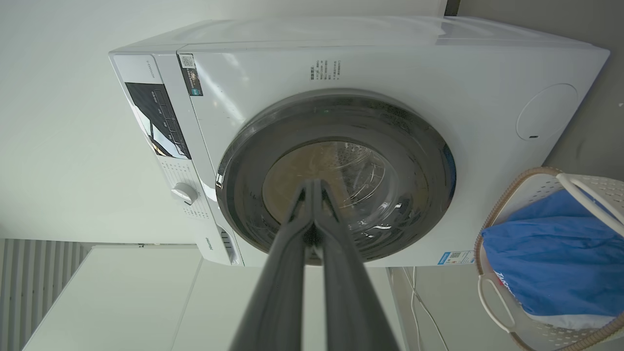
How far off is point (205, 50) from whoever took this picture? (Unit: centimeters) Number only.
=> 35.8
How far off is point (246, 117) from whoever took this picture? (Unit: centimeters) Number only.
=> 41.8
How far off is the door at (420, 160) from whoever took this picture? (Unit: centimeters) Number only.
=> 43.5
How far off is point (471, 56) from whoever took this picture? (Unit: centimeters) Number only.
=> 36.3
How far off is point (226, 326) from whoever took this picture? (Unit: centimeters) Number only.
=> 112.9
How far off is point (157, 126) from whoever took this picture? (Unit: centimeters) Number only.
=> 45.4
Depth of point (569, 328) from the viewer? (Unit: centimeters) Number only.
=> 38.6
